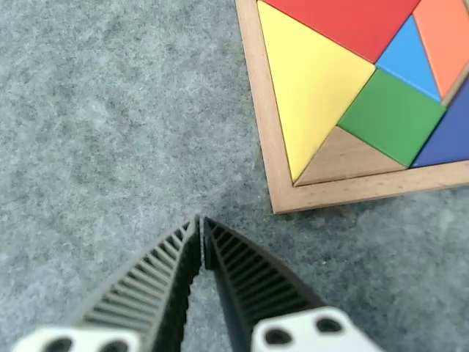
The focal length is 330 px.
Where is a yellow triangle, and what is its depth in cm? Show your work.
Position in the image: (318, 76)
Edges: (275, 91), (373, 71)
Size in pixels = √((373 − 275)² + (91 − 71)²) = 100 px
Real size ≈ 4.6 cm
Depth = focal length × real size ÷ size in pixels = 330 × 4.6 ÷ 100 = 15.2 cm
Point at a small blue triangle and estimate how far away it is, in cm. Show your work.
Position in the image: (404, 60)
Edges: (386, 71), (426, 58)
Size in pixels = √((426 − 386)² + (71 − 58)²) = 42 px
Real size ≈ 2.0 cm
Depth = focal length × real size ÷ size in pixels = 330 × 2.0 ÷ 42 = 15.7 cm
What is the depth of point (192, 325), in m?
0.143
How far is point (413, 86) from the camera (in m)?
0.153
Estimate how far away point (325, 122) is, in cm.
15.1
